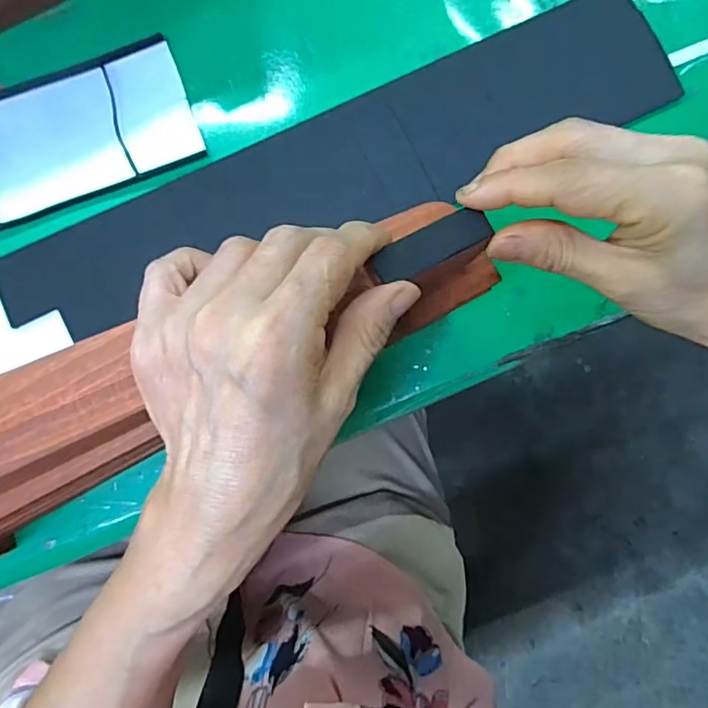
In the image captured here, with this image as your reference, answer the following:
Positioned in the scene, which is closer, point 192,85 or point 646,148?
point 646,148

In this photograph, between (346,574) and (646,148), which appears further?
(346,574)

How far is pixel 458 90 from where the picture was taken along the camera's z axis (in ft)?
1.237

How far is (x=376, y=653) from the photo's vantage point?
1.297 feet

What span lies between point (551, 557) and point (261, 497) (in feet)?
3.161

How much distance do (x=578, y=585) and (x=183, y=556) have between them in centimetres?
100.2

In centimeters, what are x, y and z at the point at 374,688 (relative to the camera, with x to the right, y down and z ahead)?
(1.3, 21.0, 37.3)

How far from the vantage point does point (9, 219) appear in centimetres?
37.6

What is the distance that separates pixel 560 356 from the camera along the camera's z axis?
105.8 centimetres

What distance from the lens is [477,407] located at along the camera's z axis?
1.060 meters

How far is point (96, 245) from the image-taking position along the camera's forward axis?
36.8 centimetres

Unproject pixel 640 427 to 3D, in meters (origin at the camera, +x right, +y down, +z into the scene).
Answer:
(0.525, 0.131, 1.035)

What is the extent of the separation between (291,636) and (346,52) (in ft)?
1.324

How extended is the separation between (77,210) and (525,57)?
0.328m

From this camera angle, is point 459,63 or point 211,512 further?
point 459,63

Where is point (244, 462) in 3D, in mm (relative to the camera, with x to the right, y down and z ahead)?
(-34, 33, 180)

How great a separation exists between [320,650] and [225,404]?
26.6 centimetres

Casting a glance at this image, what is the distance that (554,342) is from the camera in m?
0.380

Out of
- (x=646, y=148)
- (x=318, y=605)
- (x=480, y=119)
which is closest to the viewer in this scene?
(x=646, y=148)

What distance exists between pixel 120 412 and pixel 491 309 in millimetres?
251

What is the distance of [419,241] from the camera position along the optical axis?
0.213 m

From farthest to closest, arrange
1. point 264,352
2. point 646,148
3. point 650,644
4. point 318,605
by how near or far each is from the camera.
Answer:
point 650,644, point 318,605, point 646,148, point 264,352

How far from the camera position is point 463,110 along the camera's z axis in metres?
0.374
